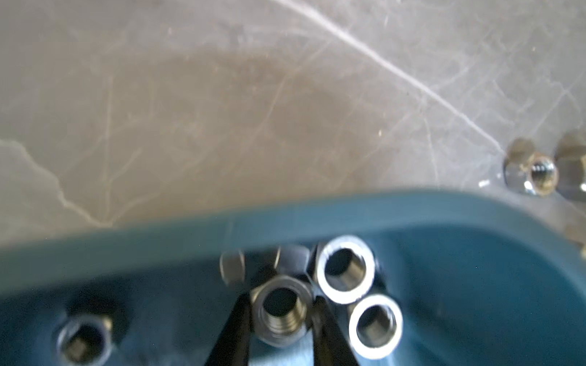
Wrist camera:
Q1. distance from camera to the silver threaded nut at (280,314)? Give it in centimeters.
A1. around 9.5 centimeters

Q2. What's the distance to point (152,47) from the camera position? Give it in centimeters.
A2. around 9.1 centimeters

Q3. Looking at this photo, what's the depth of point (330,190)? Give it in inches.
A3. around 4.3 inches

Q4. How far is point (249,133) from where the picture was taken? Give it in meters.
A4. around 0.100 meters

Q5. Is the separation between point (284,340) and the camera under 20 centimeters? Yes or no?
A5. yes

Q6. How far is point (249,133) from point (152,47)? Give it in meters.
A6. around 0.049 meters

